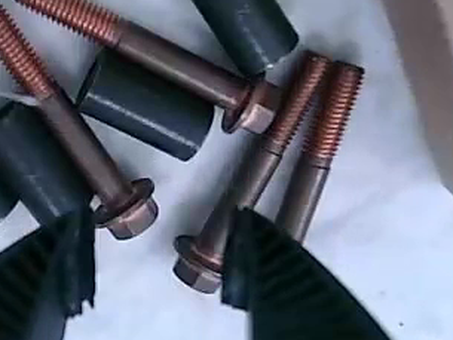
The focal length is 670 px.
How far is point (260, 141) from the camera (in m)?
0.187
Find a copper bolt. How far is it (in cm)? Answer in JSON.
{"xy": [126, 211], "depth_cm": 18.1}
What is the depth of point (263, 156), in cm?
18.7
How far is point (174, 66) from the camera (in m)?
0.175
